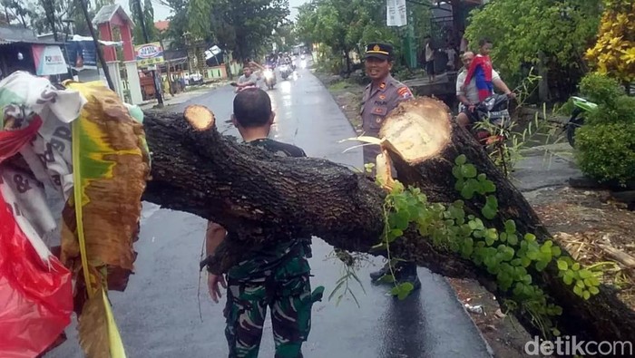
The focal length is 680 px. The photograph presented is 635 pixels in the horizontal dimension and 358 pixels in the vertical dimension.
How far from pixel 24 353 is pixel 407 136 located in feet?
5.71

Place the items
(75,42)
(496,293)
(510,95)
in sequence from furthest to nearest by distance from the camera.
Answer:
(75,42), (510,95), (496,293)

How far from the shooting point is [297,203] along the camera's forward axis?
8.27ft

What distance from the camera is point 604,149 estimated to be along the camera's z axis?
6.61 m

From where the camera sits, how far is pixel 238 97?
124 inches

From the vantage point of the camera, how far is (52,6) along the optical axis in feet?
93.7

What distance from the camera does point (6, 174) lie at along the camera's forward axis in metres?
1.79

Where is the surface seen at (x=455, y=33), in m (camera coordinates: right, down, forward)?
(4.16, -4.37, 20.44)

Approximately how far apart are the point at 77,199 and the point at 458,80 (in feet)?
25.9

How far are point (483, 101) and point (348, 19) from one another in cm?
2114

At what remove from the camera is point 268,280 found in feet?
9.98

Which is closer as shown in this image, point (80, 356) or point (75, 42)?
point (80, 356)

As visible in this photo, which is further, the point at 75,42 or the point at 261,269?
the point at 75,42

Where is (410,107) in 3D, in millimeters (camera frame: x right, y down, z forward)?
(400, -308, 2922)

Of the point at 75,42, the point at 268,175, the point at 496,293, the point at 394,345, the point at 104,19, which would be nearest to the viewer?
the point at 268,175

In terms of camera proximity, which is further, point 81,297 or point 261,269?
point 261,269

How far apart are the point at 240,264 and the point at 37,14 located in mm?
49100

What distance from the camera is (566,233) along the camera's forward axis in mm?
5559

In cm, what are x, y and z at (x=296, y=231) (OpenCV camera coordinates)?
(-8, 20, 261)

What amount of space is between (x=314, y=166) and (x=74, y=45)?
28162 mm

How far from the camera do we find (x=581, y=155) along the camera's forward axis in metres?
6.99

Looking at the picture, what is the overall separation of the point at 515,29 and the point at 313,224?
31.6 feet

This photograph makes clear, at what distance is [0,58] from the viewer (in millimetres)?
22469
